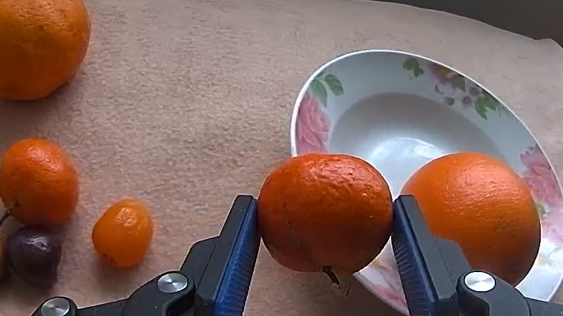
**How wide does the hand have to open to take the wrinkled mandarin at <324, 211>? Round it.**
around 4 cm

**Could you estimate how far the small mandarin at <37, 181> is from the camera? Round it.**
around 12 cm

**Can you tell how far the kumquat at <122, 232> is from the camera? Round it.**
around 13 cm

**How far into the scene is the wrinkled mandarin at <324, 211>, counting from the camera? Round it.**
around 10 cm

